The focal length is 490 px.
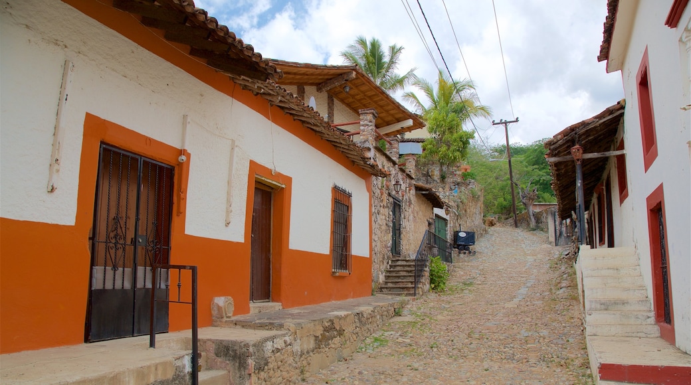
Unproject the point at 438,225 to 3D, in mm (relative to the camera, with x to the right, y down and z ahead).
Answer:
(3936, 1387, 20688)

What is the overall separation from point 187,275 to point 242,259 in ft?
3.28

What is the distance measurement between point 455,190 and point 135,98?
22.1 m

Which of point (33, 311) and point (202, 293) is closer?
point (33, 311)

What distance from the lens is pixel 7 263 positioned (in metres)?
3.50

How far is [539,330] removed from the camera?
26.7 ft

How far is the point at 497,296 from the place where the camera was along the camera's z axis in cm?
1195

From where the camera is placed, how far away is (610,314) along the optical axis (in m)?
6.54

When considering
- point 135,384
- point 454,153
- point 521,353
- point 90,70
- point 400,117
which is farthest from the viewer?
point 454,153

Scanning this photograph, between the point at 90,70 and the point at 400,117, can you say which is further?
the point at 400,117

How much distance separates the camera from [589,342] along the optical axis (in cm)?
595

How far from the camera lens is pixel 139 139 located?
4.78 metres

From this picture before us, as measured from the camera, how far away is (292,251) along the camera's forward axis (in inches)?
306

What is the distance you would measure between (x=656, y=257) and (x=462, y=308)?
4847 millimetres

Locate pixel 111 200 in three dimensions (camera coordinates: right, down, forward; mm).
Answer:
(-2198, 72, 4605)

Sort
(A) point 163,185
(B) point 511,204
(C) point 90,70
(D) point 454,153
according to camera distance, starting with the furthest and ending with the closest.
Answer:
1. (B) point 511,204
2. (D) point 454,153
3. (A) point 163,185
4. (C) point 90,70

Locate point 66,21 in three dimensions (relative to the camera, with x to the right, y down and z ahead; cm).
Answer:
(-229, -141, 403)

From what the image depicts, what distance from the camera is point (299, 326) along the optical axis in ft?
18.9

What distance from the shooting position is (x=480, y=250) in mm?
22438

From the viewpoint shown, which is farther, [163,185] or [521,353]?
[521,353]

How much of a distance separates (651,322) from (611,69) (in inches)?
180

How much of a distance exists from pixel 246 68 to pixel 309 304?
445cm

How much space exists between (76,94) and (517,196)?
3534 cm
